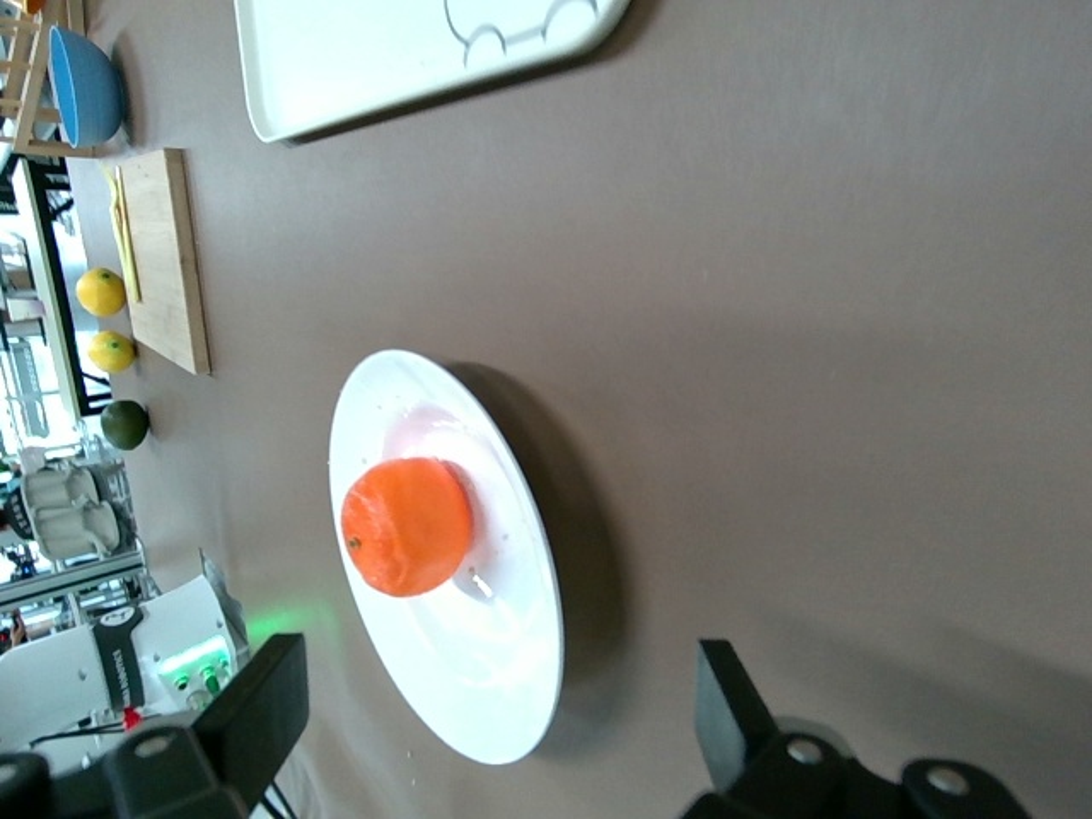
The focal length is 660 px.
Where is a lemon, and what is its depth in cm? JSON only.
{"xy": [99, 289], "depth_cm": 99.0}
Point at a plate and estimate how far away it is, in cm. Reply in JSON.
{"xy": [471, 652], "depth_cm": 38.0}
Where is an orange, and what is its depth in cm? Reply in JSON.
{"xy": [406, 521], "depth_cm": 33.5}
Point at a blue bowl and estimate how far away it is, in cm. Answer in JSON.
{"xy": [89, 94], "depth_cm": 77.7}
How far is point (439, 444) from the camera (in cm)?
37.5
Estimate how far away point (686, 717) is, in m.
0.279
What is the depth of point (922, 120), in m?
0.174
